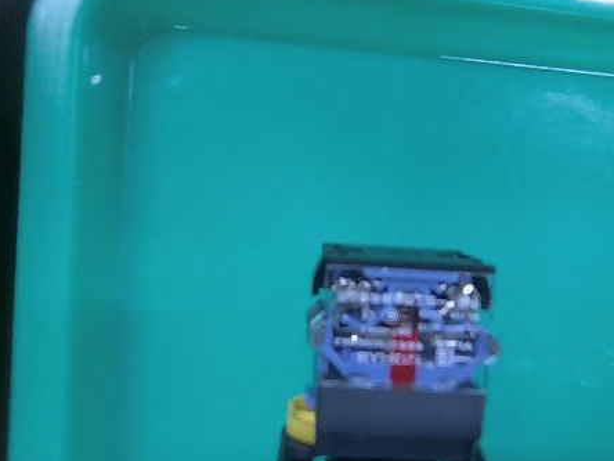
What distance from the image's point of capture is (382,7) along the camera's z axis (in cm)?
19.4

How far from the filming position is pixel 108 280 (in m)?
0.20

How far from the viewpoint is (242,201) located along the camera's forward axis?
21.2 centimetres

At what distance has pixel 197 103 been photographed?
208mm

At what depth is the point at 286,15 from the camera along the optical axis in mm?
199

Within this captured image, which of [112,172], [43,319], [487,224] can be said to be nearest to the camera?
[43,319]

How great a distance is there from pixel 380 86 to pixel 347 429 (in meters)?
0.12

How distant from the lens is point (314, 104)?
213mm

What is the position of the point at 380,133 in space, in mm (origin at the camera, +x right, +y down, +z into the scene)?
(25, -33, 217)

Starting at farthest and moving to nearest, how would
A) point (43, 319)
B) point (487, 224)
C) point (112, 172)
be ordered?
point (487, 224)
point (112, 172)
point (43, 319)

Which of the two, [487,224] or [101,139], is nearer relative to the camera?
[101,139]

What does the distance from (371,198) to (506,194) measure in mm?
50

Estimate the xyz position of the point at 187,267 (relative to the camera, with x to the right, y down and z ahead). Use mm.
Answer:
(-39, 12, 210)

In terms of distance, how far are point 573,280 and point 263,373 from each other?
0.12 metres

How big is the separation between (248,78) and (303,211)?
47 mm

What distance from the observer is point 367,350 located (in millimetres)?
134

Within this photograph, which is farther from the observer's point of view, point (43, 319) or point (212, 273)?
point (212, 273)

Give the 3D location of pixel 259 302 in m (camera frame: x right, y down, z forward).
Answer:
(-0.016, 0.024, 0.214)

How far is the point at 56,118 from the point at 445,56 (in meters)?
0.13

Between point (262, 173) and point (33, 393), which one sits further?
point (262, 173)

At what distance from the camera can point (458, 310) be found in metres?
0.14

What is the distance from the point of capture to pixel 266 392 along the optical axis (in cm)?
21.6

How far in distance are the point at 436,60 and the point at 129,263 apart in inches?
4.86
